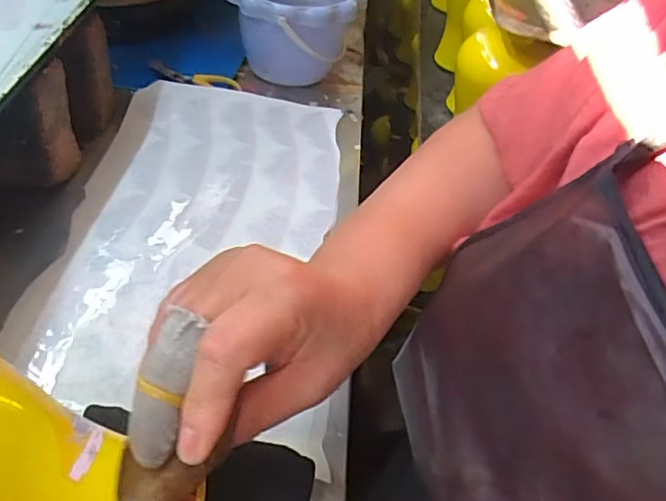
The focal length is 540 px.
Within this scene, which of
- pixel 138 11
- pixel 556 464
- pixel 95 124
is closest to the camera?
pixel 556 464

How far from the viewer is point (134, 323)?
40.7cm

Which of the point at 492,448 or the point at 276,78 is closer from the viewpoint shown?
the point at 492,448

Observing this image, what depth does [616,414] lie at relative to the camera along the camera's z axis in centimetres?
19.5

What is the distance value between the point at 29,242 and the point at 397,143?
0.88m

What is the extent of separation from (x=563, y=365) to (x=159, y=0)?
0.60 m

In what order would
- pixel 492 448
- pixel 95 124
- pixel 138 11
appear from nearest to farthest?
1. pixel 492 448
2. pixel 95 124
3. pixel 138 11

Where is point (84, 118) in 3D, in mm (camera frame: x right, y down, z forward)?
(-248, -131, 513)

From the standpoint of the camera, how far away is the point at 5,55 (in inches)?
14.93

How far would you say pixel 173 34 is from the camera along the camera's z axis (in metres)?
0.68

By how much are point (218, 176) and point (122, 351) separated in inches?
7.74

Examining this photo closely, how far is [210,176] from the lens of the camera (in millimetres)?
519

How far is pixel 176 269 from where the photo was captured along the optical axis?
1.449ft

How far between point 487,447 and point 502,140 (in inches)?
8.08

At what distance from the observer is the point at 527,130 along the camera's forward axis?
33.2 centimetres

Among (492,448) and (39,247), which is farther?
(39,247)

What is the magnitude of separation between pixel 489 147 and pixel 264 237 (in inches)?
8.09

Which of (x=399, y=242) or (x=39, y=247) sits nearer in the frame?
(x=399, y=242)

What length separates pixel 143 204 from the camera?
482mm

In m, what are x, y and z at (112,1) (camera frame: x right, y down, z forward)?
(-0.253, -0.283, 0.575)

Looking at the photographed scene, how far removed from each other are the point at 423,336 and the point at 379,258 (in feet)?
0.15

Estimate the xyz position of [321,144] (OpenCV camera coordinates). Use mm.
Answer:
(-14, -116, 581)

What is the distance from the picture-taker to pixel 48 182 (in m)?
0.47
